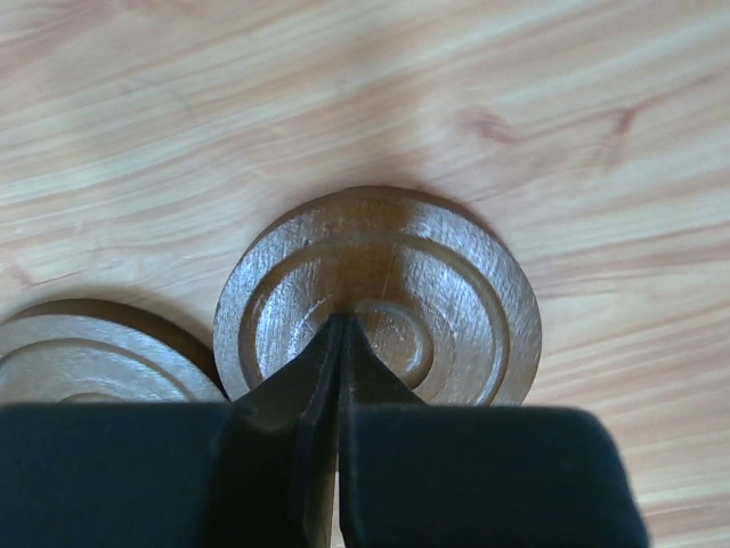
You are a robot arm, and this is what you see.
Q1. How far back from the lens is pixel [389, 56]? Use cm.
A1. Looking through the camera, pixel [389, 56] is about 12.1 centimetres away.

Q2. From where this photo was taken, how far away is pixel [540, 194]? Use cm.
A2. Pixel [540, 194] has a depth from the camera of 13.6 centimetres.

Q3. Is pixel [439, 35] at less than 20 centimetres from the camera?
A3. Yes.

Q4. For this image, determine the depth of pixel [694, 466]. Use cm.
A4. The camera is separated from pixel [694, 466] by 17.9 centimetres.

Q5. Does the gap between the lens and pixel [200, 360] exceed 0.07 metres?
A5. Yes.

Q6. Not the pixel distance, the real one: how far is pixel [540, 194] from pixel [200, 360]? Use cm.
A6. Pixel [540, 194] and pixel [200, 360] are 12.6 centimetres apart.

